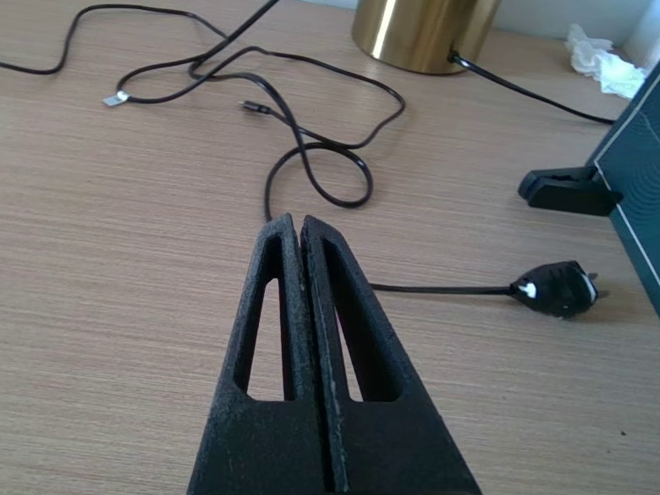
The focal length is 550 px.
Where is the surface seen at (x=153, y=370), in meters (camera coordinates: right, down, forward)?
(-0.085, 0.059, 0.257)

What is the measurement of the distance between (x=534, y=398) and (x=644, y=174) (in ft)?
0.580

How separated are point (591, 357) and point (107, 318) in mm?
263

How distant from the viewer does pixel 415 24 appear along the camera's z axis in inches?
18.55

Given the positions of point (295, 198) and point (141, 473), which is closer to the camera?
point (141, 473)

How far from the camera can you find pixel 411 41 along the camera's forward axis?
0.481 meters

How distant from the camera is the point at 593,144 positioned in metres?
0.473

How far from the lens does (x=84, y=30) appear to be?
1.465 feet

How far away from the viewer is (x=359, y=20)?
1.661 ft

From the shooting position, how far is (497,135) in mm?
453

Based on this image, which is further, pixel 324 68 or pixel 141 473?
pixel 324 68

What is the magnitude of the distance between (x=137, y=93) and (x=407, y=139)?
206mm

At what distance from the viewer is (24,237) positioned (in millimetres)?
293

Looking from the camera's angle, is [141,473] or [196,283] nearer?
[141,473]

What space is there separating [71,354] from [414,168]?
261 mm

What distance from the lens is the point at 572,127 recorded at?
0.483m

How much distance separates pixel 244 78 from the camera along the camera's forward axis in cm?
43.0

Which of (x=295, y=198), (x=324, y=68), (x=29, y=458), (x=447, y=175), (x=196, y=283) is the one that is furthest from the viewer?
(x=324, y=68)

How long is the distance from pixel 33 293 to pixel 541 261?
30.2cm

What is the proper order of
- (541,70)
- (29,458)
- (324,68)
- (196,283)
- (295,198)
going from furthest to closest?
(541,70) > (324,68) > (295,198) > (196,283) > (29,458)

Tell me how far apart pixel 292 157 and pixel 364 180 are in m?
0.052

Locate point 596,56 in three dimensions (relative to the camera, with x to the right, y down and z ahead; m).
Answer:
(0.242, -0.176, 0.547)

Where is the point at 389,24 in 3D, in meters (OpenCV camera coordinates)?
(0.049, -0.190, 0.482)
